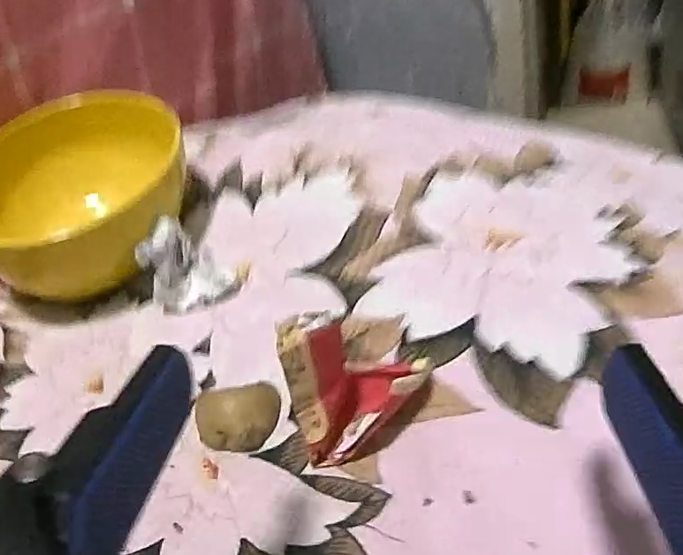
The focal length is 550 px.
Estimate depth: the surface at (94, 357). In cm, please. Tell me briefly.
Maybe 23.8 cm.
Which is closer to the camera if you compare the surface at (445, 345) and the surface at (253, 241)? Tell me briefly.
Should be the surface at (445, 345).
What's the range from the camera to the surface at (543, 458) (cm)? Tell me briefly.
Maybe 15.7 cm.
